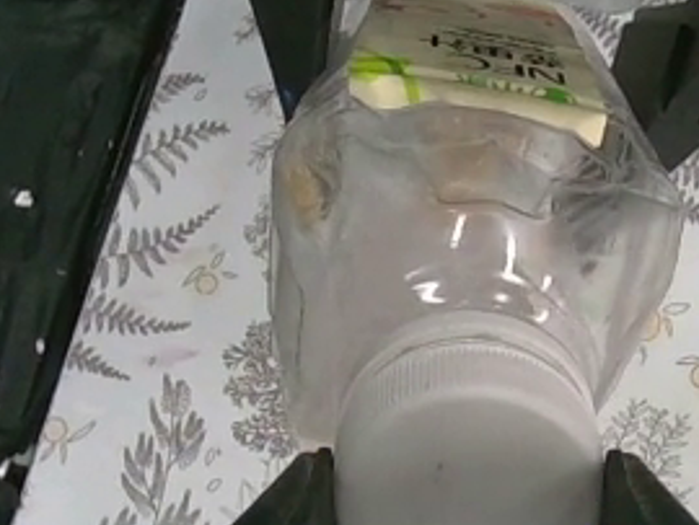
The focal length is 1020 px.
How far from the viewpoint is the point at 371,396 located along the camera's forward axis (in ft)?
0.48

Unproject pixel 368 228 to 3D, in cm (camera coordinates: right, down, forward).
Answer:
(0.4, -0.6, 19.3)

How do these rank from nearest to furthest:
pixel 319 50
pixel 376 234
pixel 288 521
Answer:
pixel 288 521
pixel 376 234
pixel 319 50

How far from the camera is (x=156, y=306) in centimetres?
37.1

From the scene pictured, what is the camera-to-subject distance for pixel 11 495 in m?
0.36

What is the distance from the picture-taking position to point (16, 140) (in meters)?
0.38

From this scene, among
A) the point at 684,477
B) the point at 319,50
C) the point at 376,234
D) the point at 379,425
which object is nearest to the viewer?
the point at 379,425

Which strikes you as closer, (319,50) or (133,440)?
(319,50)

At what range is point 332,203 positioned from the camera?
19.7 centimetres

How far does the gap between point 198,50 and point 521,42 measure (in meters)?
0.18

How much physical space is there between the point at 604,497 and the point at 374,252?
73 millimetres

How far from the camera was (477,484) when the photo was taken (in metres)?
0.14

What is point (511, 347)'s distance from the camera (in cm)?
14.8

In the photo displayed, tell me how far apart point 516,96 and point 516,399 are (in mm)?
75

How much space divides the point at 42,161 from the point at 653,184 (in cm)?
25.0

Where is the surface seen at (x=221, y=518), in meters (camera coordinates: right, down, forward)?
(-0.045, 0.091, 0.363)

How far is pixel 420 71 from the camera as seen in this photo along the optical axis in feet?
0.65

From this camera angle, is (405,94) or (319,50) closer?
(405,94)

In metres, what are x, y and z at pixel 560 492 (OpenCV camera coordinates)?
(0.030, 0.033, 0.141)

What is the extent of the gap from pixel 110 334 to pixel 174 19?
0.382 ft

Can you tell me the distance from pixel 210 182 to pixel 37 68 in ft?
0.24

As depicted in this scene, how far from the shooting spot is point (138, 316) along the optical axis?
371 mm
